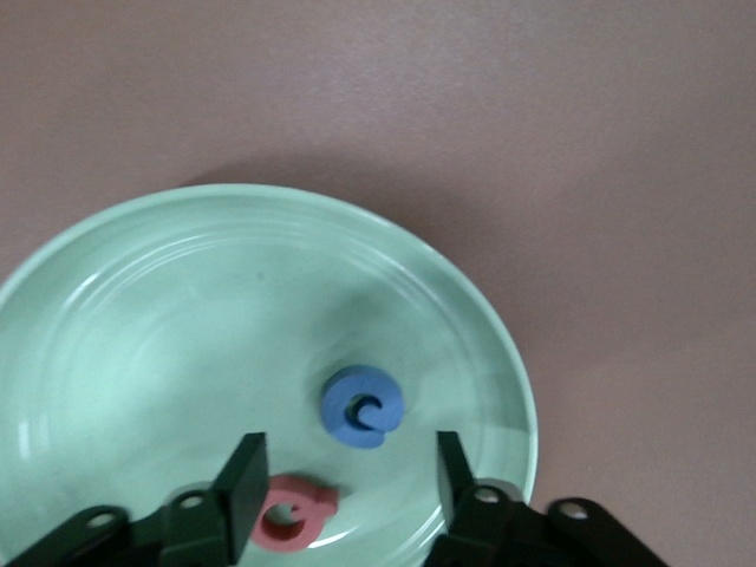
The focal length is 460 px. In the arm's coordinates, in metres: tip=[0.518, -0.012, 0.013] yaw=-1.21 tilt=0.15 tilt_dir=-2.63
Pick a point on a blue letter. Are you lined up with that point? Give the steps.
Blue letter: at (364, 408)
Where the gripper would land: (351, 434)
Gap right in the image ≈ 0.005 m
Gap up in the image ≈ 0.011 m
Image right, in the arm's axes = (cos(yaw), sin(yaw)) = (cos(-1.21), sin(-1.21)) = (0.353, -0.936)
Image up, in the arm's axes = (-sin(yaw), cos(yaw)) = (0.936, 0.353)
Move = gap right · image right + gap up · image up = 0.005 · (0.353, -0.936) + 0.011 · (0.936, 0.353) = (0.012, -0.001) m
New position = tip + move = (0.518, -0.012) + (0.012, -0.001) = (0.530, -0.013) m
Distance to move = √(0.012² + (-0.001)²) = 0.012 m
Lined up (within 0.02 m)? 0.012 < 0.02, so yes
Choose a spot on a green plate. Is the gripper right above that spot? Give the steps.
Green plate: at (142, 354)
Where the gripper would land: (351, 434)
Gap right in the image ≈ -0.076 m
Gap up in the image ≈ 0.033 m
Image right, in the arm's axes = (cos(yaw), sin(yaw)) = (cos(-1.21), sin(-1.21)) = (0.353, -0.936)
Image up, in the arm's axes = (-sin(yaw), cos(yaw)) = (0.936, 0.353)
Move = gap right · image right + gap up · image up = -0.076 · (0.353, -0.936) + 0.033 · (0.936, 0.353) = (0.004, 0.083) m
New position = tip + move = (0.518, -0.012) + (0.004, 0.083) = (0.522, 0.071) m
Distance to move = √(0.004² + 0.083²) = 0.083 m
Lined up (within 0.02 m)? 0.083 ≥ 0.02, so no
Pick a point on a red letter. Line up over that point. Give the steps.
Red letter: at (293, 516)
Where the gripper would land: (351, 434)
Gap right in the image ≈ -0.025 m
Gap up in the image ≈ -0.038 m
Image right, in the arm's axes = (cos(yaw), sin(yaw)) = (cos(-1.21), sin(-1.21)) = (0.353, -0.936)
Image up, in the arm's axes = (-sin(yaw), cos(yaw)) = (0.936, 0.353)
Move = gap right · image right + gap up · image up = -0.025 · (0.353, -0.936) + (-0.038) · (0.936, 0.353) = (-0.044, 0.010) m
New position = tip + move = (0.518, -0.012) + (-0.044, 0.010) = (0.474, -0.002) m
Distance to move = √((-0.044)² + 0.010²) = 0.045 m
Lined up before moving (within 0.02 m)? 0.045 ≥ 0.02, so no
